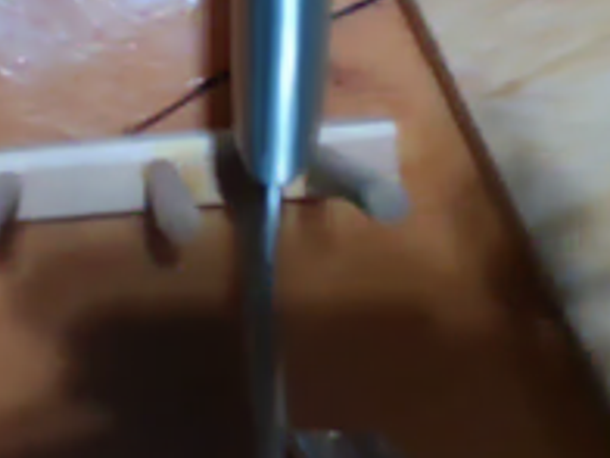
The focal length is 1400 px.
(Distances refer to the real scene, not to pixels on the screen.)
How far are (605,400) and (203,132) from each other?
130 mm

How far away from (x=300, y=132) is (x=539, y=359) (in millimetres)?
143

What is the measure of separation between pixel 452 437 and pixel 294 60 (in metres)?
0.156

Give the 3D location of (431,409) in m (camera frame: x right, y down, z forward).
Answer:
(0.035, 0.051, 0.410)

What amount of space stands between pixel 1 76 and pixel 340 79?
95mm

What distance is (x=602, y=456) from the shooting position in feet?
1.368

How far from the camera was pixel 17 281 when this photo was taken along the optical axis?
39.1cm

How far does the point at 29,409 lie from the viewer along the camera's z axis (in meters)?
0.396

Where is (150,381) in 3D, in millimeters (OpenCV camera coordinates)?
(-43, 43, 399)

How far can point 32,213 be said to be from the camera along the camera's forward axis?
0.374m

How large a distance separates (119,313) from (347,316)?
2.52 inches

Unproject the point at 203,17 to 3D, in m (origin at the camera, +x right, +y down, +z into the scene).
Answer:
(-0.028, -0.059, 0.390)

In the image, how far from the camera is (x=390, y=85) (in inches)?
15.67

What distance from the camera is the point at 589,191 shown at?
1.281 ft

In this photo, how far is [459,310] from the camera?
16.05 inches

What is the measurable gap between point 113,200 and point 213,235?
0.032 m

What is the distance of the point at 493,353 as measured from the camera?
41.0 centimetres

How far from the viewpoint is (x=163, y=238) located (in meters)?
0.394
